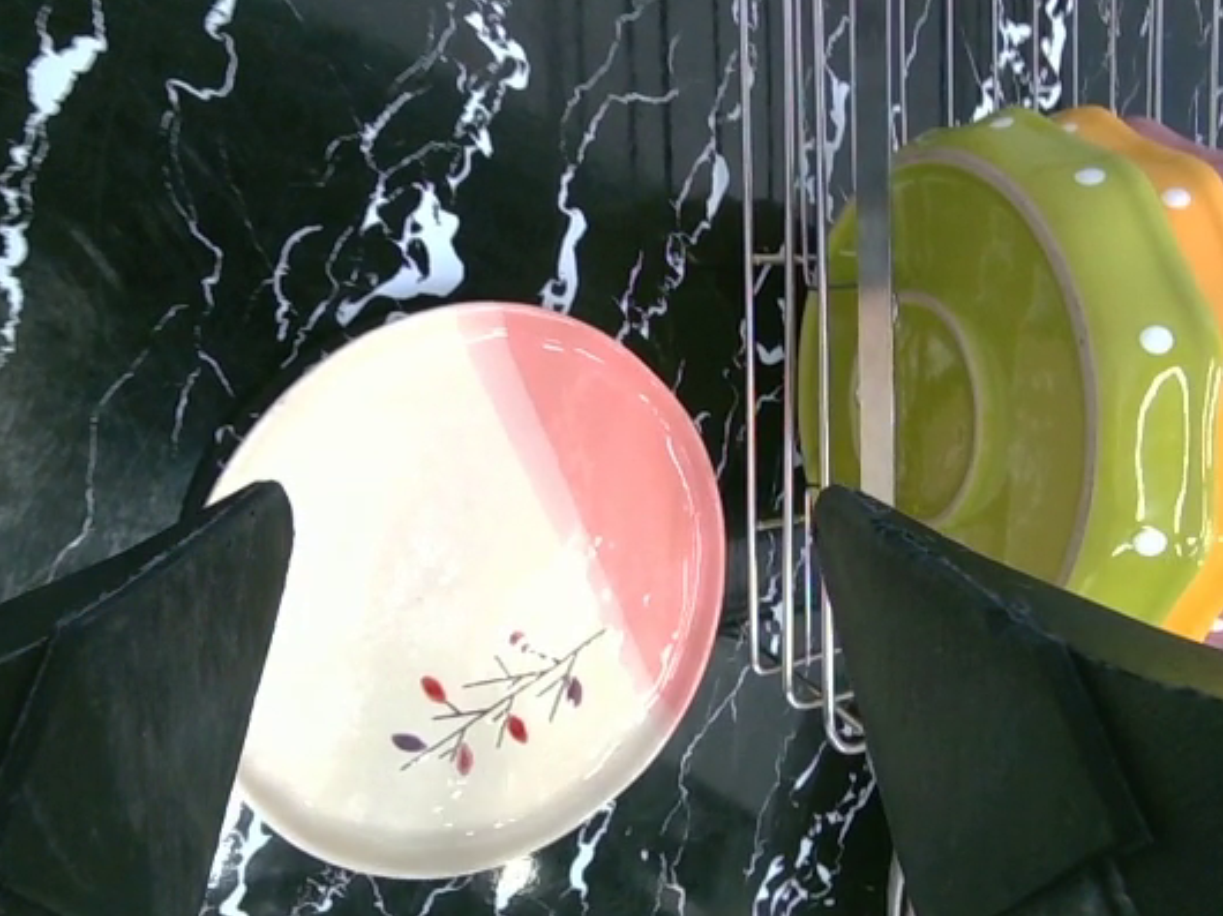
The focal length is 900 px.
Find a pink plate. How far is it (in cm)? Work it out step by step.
Position in the image: (504, 603)
Endpoints: (446, 307), (503, 862)
Apparent span = √((503 - 446)² + (862 - 307)²) = 558 px
Physical span ≈ 20.9 cm
Distance = focal length × physical span / apparent span = 900 × 20.9 / 558 = 33.7 cm
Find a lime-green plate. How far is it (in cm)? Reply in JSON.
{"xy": [1058, 328], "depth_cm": 23.1}
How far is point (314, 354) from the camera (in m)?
0.305
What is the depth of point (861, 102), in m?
0.279
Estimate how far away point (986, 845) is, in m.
0.090
